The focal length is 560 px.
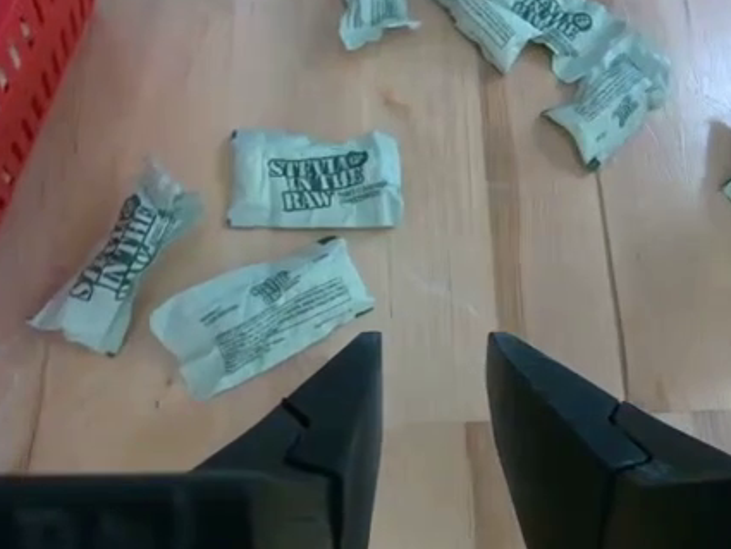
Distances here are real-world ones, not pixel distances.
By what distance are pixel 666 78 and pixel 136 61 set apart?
19.2 cm

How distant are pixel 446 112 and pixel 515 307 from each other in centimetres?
7.2

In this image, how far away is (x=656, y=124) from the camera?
21.3cm

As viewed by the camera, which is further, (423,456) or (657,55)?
(657,55)

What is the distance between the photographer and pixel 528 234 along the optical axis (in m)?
0.191

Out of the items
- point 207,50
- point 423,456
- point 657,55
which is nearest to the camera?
point 423,456

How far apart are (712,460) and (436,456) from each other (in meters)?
0.112

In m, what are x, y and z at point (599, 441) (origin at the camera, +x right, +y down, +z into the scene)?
(0.028, 0.020, 0.066)

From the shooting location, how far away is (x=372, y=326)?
6.82 inches

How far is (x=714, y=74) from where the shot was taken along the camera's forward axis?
0.740ft

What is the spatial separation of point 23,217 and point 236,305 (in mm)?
66

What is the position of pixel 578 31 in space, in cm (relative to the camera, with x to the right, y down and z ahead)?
(8.2, -9.3, 20.9)

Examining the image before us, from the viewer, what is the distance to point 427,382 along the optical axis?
0.563 feet

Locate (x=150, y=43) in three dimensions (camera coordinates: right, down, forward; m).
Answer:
(-0.069, -0.074, 0.183)

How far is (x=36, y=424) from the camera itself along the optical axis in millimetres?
150

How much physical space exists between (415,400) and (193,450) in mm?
64

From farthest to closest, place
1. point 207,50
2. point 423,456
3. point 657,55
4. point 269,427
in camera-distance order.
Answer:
point 657,55 > point 207,50 > point 423,456 > point 269,427

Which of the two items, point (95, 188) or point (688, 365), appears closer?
point (95, 188)

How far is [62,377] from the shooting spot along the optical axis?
0.154m

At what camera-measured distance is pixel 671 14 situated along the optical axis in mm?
229

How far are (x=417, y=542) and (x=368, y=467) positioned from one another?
0.091 meters

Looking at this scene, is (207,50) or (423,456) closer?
(423,456)

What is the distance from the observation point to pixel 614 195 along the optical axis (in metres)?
0.201
